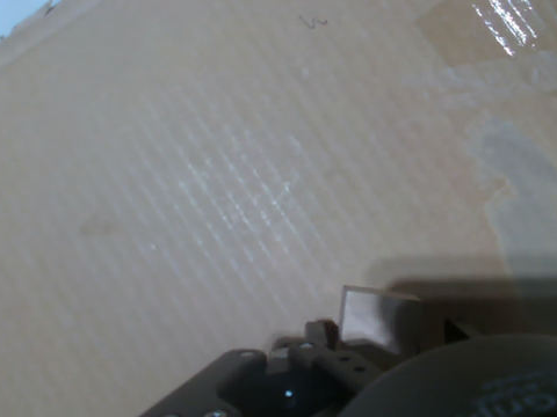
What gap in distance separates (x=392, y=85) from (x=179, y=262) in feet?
0.420

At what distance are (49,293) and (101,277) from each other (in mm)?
25

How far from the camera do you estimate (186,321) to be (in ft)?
0.789

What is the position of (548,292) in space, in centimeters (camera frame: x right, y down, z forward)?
(12.1, 3.8, 23.1)

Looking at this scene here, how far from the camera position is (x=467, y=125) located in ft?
0.781

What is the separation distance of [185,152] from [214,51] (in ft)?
0.163

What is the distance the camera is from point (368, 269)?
237 millimetres

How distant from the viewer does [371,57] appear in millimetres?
243

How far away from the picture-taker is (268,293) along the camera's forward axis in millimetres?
239

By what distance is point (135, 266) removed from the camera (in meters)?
0.244

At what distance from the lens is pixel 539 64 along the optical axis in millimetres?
238

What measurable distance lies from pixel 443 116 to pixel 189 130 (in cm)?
11.8

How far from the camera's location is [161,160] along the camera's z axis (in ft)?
0.809

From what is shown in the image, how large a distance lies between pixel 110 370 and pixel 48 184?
9.0 cm

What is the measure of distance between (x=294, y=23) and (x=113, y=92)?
9.1 cm

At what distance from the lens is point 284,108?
0.802 ft

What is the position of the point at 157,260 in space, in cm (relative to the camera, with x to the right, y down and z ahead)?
(-5.6, 2.4, 24.3)

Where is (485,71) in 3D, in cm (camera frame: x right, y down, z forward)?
(9.5, -6.3, 23.9)
